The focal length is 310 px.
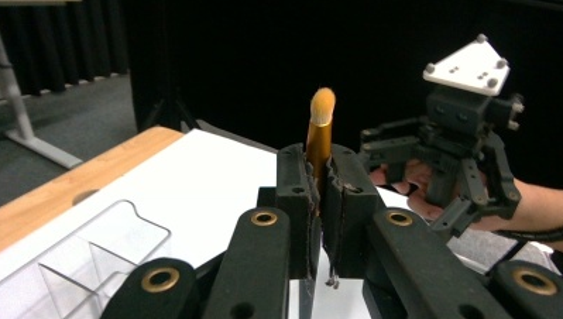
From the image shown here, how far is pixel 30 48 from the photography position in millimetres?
1858

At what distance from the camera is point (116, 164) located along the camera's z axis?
0.546 metres

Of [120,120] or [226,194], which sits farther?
[120,120]

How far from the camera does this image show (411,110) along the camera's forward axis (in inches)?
40.81

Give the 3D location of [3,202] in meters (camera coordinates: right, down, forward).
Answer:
(-1.105, 0.171, 1.222)

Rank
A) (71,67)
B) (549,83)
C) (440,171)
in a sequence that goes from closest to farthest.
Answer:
(440,171), (549,83), (71,67)

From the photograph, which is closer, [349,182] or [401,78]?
[349,182]

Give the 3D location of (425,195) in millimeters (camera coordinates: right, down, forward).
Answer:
(143, 36, 301)

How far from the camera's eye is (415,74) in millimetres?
988

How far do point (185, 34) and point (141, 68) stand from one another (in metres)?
0.266

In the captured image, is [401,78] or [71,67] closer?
[401,78]

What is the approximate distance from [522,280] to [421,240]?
0.059 feet

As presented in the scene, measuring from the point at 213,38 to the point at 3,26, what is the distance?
1.378m

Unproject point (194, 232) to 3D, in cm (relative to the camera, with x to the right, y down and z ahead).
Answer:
(-11.8, 9.8, 41.5)

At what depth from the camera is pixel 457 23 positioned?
2.905 ft

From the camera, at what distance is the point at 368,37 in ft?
3.286

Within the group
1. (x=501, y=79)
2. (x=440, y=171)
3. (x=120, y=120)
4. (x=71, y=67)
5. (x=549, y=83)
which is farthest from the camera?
(x=71, y=67)

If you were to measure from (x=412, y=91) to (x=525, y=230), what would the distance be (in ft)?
2.542

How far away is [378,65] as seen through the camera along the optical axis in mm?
1025

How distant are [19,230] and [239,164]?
12.73 inches

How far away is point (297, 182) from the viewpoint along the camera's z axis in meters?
0.085

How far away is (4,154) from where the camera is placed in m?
1.468

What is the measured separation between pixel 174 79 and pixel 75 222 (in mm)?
1159
